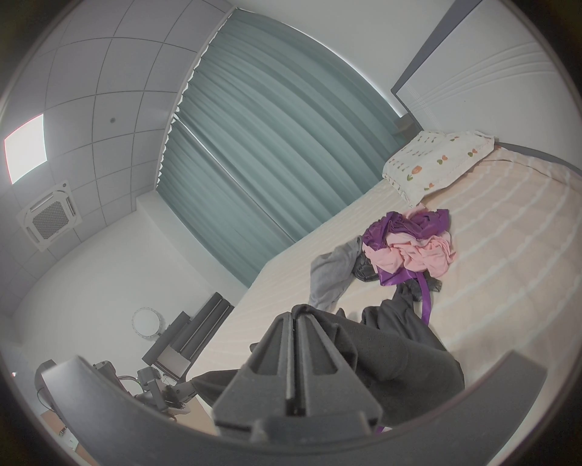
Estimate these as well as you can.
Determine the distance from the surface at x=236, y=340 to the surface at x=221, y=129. Estimated: 2.05 m.
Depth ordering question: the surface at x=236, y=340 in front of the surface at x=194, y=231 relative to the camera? yes
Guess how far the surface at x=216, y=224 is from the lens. It's about 2.35 m away.
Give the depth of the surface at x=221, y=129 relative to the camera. The depth is 1.54 m.
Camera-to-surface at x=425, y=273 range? I'd say 0.30 m.
